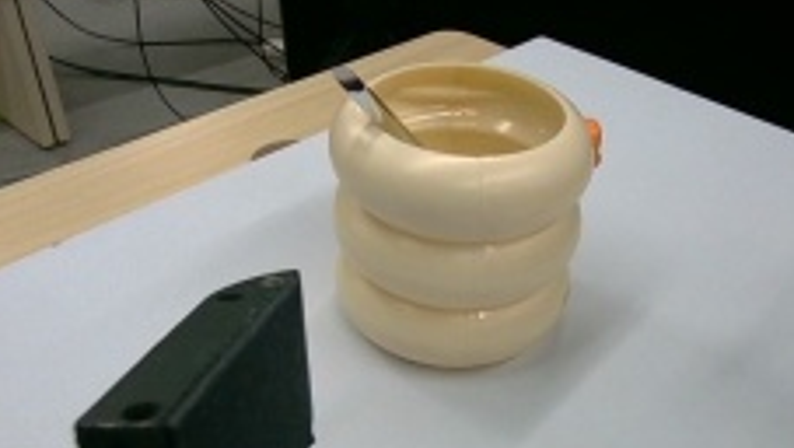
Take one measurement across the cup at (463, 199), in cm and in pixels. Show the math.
Physical span ≈ 12.7 cm
Opposite edges: (463, 64), (463, 365)
Apparent span = 365 - 64 = 301 px
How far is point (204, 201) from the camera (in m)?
0.391
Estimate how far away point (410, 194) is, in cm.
26.2
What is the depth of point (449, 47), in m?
0.634
